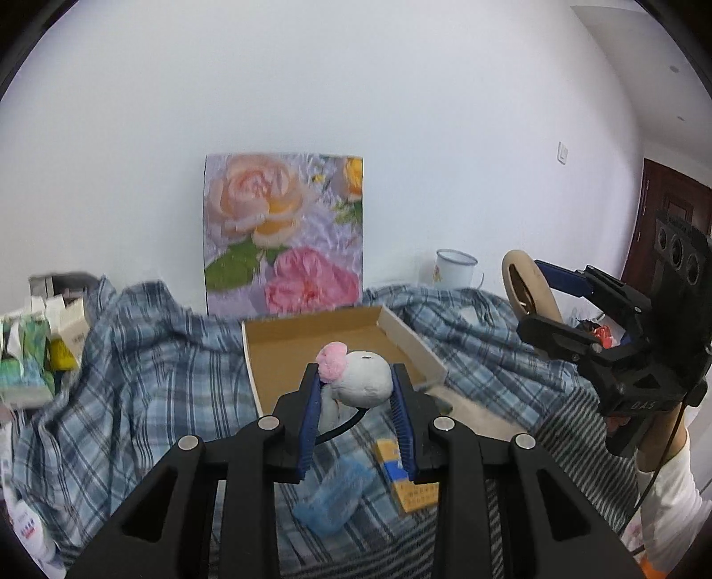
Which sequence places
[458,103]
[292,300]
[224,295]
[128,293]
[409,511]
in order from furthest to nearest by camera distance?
[458,103] → [292,300] → [224,295] → [128,293] → [409,511]

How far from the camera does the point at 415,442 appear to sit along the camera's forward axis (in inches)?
2.76

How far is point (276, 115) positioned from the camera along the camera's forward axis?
0.418 meters

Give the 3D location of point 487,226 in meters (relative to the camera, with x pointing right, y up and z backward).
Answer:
(0.414, 0.234, -0.768)

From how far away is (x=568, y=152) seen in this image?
31.63 inches

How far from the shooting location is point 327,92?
17.03 inches

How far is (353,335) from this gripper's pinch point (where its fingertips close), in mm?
323

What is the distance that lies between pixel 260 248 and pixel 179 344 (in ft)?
0.701

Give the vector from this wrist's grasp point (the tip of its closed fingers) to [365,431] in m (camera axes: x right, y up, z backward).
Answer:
(0.011, -0.115, -0.159)

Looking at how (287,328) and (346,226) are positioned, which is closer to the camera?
(287,328)

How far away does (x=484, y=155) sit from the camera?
2.135ft

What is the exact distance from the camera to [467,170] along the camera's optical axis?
0.651 meters

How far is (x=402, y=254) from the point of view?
2.247 feet

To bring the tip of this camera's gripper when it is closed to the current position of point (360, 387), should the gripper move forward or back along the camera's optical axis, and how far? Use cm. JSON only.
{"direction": "back", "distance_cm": 2.5}

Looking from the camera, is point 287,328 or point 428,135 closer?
point 287,328

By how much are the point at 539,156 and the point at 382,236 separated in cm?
73.3

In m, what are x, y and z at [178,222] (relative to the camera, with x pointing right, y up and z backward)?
(-0.340, 0.151, -0.429)

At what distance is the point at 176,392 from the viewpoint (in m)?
0.271

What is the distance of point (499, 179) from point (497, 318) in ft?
1.541

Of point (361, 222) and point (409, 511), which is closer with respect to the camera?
point (409, 511)

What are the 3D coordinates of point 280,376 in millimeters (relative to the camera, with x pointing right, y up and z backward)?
(-101, -101, -348)

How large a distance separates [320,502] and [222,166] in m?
0.498

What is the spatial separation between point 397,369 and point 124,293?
1.456 feet

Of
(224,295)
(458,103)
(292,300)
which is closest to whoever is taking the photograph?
(224,295)

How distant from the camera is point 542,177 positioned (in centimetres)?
79.0

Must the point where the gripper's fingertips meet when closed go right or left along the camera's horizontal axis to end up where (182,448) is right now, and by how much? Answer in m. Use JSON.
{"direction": "left", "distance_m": 0.049}

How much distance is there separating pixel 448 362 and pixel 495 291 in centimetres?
63.5
